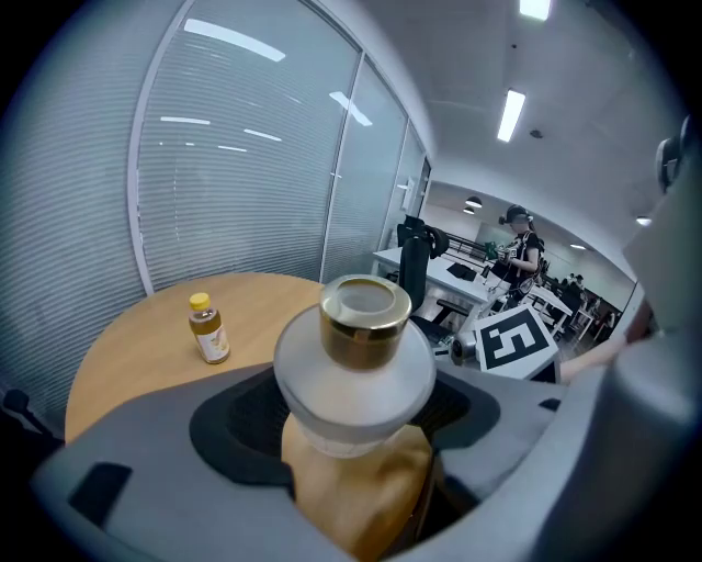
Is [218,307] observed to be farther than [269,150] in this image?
No

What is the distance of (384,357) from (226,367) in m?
0.44

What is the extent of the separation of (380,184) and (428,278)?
110.6 cm

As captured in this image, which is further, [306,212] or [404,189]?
[404,189]

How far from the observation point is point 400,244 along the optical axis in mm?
2397

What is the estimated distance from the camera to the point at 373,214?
172.9 centimetres

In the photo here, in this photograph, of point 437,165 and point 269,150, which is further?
point 437,165

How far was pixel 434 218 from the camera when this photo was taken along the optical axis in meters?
3.94

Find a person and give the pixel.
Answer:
(516, 247)

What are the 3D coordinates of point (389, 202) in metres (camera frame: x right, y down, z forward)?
(0.504, -0.999, 1.951)

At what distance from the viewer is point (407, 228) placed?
2.19 metres

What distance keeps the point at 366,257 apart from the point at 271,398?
6.589 feet

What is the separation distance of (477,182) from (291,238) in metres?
4.05

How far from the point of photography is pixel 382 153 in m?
1.39

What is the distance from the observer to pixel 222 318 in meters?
0.45

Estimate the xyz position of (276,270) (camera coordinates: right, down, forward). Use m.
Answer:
(-0.462, -0.069, 0.999)

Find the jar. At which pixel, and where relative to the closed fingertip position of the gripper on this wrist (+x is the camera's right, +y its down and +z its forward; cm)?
(353, 363), offset (-0.7, -2.6, -5.7)

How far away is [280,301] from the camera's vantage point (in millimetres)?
596

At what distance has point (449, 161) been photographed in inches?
114.41
